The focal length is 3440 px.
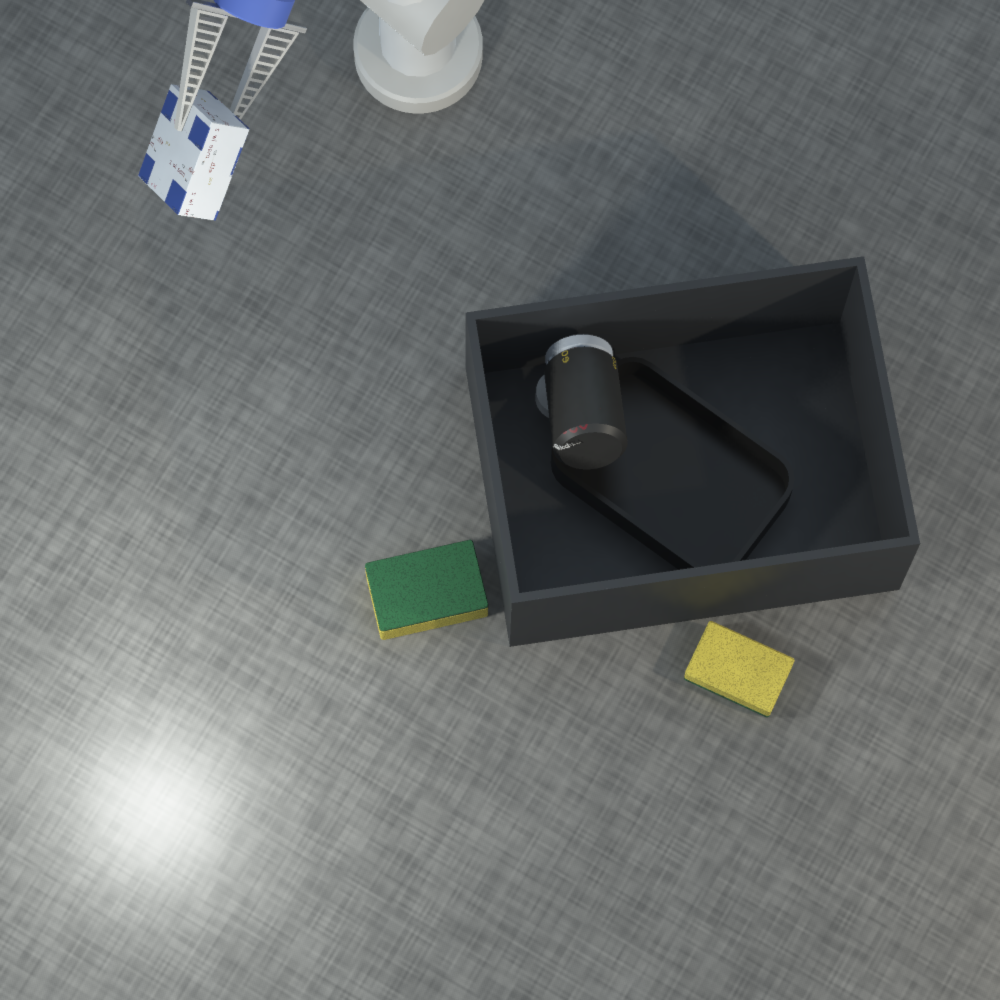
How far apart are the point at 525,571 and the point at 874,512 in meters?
0.36

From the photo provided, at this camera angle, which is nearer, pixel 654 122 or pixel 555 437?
pixel 555 437

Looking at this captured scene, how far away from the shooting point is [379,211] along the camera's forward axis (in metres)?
3.60

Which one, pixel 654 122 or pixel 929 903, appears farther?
pixel 654 122

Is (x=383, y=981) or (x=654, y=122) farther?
(x=654, y=122)

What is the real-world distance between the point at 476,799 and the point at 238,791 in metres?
0.24

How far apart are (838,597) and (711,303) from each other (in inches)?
12.78

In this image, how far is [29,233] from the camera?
359.3 centimetres

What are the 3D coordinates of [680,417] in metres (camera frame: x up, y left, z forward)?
(0.085, -0.185, 3.534)

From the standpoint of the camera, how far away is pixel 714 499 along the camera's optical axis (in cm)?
350.9

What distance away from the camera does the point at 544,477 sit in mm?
3517

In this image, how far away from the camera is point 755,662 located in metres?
3.44

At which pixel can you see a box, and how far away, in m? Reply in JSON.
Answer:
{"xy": [194, 155], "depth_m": 3.260}

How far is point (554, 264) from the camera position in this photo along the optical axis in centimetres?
358.8

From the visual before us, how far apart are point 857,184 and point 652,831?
2.383 ft

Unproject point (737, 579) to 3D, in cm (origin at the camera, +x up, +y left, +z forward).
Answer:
(-7.7, -23.1, 335.1)

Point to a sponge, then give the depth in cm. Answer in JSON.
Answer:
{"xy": [738, 669], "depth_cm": 343.5}

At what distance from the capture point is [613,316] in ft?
11.29

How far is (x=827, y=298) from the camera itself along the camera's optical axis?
3490 millimetres
